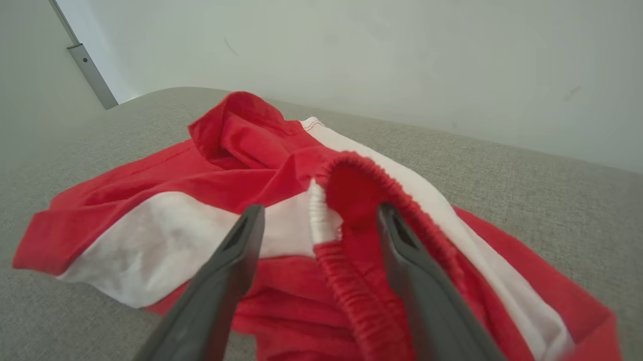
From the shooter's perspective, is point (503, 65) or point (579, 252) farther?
point (503, 65)

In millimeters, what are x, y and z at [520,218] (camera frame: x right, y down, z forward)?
(103, 20, 141)

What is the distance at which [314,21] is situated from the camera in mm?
433

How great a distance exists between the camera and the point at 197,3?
560mm

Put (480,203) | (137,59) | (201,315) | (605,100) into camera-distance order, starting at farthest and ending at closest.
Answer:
(137,59) > (605,100) > (480,203) > (201,315)

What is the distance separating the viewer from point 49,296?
0.471 ft

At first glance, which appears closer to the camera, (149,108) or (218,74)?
(149,108)

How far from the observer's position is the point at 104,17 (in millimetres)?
782

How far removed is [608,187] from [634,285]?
0.252ft

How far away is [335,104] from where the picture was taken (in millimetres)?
485

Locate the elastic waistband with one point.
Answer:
(321, 215)

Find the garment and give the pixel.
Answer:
(191, 205)

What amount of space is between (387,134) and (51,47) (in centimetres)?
101.9

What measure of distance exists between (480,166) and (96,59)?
3.799 feet

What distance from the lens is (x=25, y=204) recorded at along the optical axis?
0.218 meters

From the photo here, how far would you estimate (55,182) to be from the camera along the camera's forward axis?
0.240 m

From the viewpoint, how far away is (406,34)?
1.201 ft

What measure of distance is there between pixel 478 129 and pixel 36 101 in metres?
1.060

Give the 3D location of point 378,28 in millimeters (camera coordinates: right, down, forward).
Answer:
(74, -198, 383)
